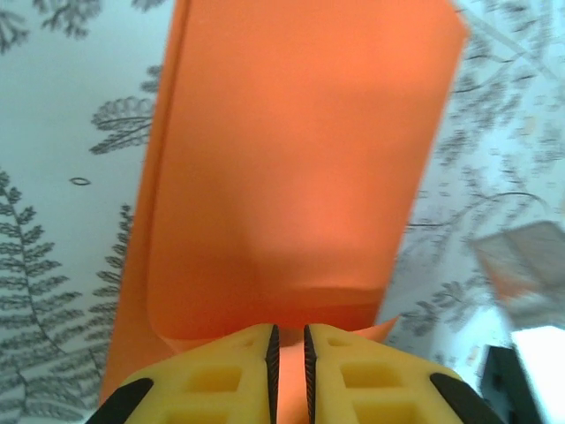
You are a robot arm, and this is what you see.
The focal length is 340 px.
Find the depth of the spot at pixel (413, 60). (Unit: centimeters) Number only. 11.2
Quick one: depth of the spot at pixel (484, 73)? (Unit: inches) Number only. 5.3
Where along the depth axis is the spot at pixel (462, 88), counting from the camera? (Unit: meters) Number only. 0.129
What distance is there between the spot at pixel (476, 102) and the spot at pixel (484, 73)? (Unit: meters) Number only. 0.011
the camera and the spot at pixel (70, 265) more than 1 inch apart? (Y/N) Y.
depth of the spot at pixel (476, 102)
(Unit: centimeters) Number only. 13.7
